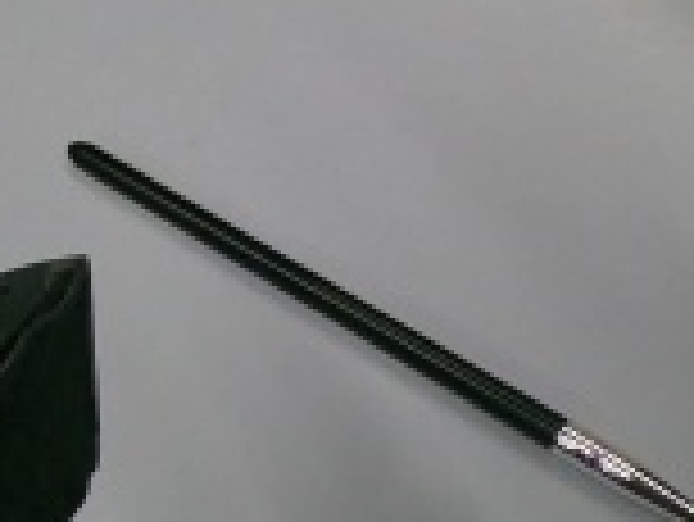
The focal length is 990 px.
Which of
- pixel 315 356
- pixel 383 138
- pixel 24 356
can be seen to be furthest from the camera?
pixel 383 138

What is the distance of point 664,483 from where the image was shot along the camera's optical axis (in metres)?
0.156

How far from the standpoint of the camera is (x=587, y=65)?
0.206m

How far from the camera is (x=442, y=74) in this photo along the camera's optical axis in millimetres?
209

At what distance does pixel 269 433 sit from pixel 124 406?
0.089ft

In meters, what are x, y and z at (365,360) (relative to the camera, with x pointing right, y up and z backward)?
(0.003, -0.018, -0.175)

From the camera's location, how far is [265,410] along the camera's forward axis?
0.172m

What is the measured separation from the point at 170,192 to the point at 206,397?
0.045 metres

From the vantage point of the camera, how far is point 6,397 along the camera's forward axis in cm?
7.6

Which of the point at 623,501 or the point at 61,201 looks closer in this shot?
the point at 623,501

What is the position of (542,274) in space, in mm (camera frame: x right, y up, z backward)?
(36, -2, -180)

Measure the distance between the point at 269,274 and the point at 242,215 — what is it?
0.017 m

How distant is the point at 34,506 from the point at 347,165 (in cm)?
12.7

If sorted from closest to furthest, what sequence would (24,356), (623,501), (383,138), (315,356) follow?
(24,356), (623,501), (315,356), (383,138)

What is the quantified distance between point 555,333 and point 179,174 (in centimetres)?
8.3

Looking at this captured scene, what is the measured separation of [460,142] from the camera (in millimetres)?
199

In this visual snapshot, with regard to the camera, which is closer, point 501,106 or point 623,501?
point 623,501

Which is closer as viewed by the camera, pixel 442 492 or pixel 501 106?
pixel 442 492

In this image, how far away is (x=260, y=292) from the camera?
0.185 metres

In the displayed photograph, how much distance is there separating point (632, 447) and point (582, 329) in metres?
0.023

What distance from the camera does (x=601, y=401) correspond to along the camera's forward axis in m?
0.166

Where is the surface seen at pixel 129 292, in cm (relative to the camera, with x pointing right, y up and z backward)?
(-4.1, -0.6, -18.9)

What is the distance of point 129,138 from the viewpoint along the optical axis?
0.210 meters
